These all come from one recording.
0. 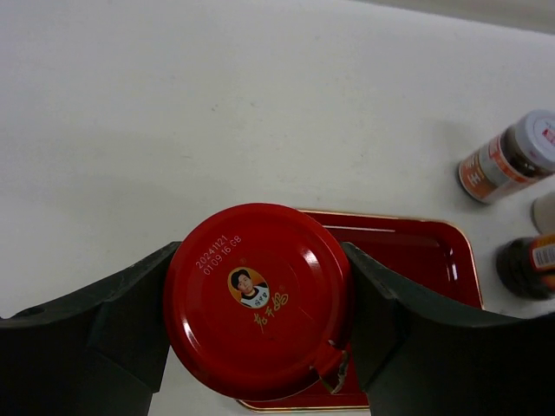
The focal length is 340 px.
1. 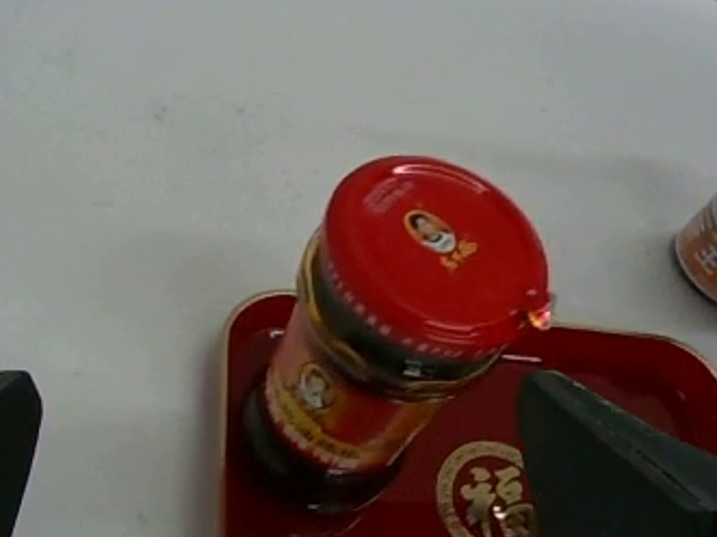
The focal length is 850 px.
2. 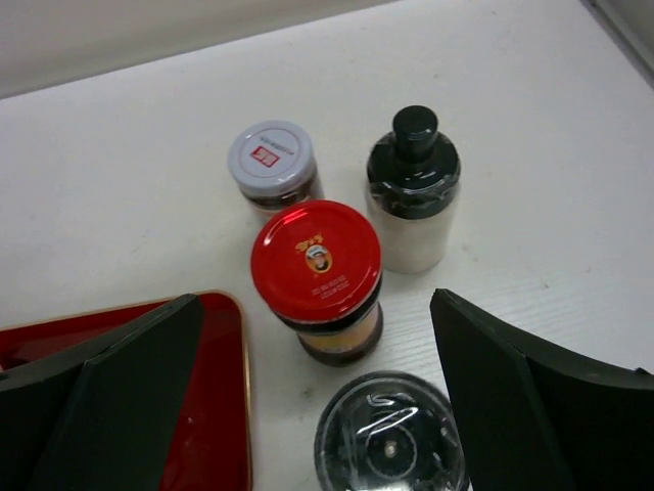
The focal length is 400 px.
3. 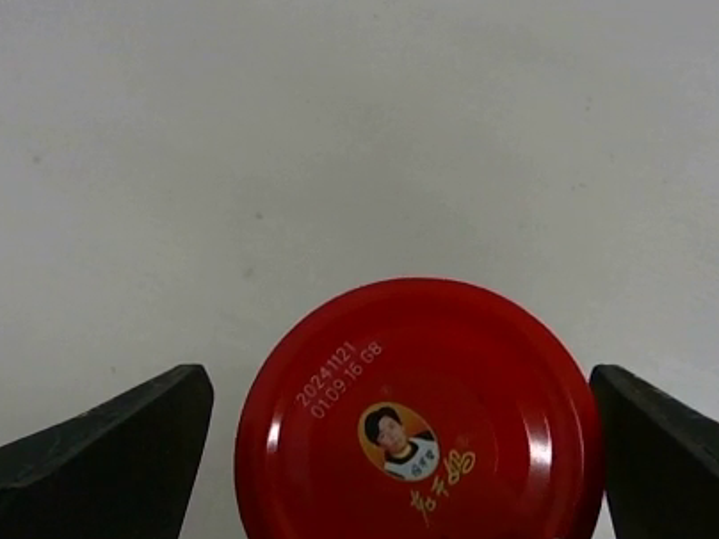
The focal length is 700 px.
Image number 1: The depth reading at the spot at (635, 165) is 52 cm.
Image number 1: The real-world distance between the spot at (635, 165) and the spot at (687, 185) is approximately 4 cm.
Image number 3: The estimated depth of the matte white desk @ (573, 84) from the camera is 29 cm.
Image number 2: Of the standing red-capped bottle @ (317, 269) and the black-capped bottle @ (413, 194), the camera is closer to the standing red-capped bottle.
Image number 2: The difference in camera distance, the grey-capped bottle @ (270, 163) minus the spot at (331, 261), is 9 cm.
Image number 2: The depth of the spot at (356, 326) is 22 cm.
